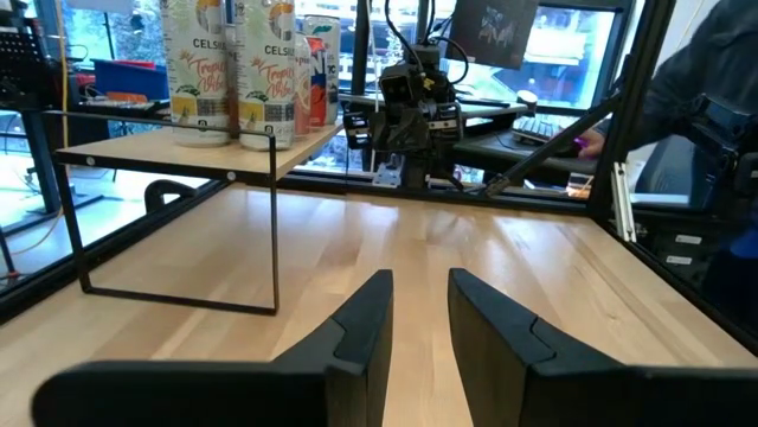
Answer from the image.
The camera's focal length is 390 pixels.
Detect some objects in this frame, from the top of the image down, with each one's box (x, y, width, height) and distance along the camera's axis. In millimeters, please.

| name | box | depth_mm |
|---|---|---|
| white Celsius can | [160, 0, 70, 147] | 350 |
| white Celsius can | [235, 0, 60, 151] | 352 |
| white Celsius can | [303, 14, 38, 111] | 555 |
| white Celsius can | [295, 32, 16, 106] | 430 |
| black keyboard | [513, 115, 47, 29] | 1123 |

